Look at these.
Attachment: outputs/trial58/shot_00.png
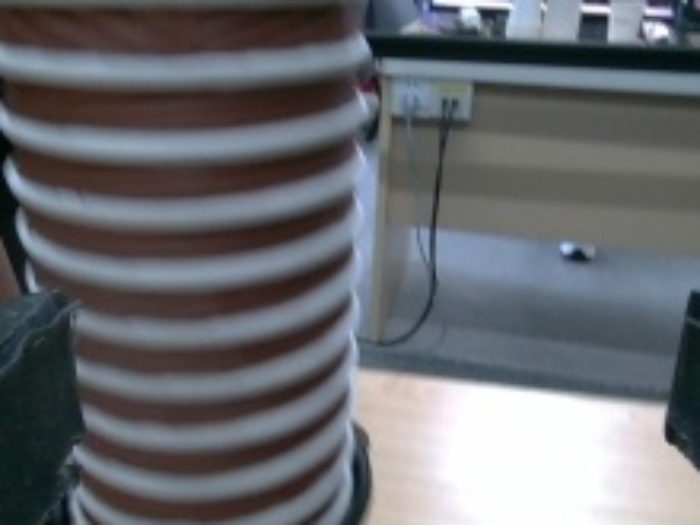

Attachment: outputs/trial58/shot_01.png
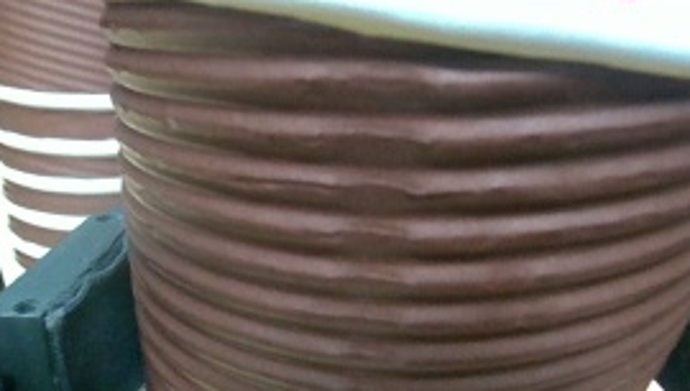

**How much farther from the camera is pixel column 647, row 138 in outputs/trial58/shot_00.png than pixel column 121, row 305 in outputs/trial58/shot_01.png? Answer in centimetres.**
142.2cm

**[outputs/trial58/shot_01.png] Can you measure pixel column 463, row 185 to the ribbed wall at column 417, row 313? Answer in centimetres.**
1.2cm

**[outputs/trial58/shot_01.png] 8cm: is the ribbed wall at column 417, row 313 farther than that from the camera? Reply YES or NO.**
NO

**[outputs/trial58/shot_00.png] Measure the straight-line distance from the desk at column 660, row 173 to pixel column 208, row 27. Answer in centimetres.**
155.5cm

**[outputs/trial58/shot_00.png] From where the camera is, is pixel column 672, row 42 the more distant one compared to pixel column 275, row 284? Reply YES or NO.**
YES

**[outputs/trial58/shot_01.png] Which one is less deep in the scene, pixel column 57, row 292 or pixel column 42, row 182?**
pixel column 57, row 292

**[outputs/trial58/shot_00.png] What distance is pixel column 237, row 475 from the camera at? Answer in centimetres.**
16.7cm

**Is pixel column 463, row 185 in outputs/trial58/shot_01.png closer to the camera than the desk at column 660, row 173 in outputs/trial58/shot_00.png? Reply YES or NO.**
YES

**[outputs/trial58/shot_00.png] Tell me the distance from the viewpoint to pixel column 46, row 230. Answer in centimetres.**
15.4cm

